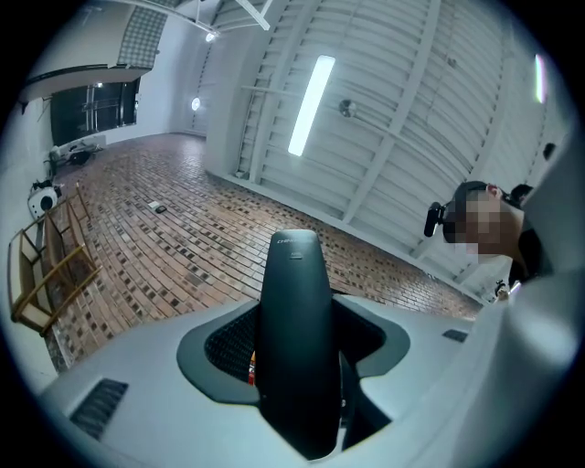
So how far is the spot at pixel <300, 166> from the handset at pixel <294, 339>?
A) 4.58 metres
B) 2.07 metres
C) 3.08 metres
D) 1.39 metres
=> B
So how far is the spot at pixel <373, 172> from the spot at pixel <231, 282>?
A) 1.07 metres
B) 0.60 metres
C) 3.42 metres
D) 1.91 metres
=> D
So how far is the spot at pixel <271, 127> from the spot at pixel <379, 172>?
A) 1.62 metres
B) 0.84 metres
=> A
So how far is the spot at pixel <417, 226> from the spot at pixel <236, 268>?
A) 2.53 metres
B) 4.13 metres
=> A
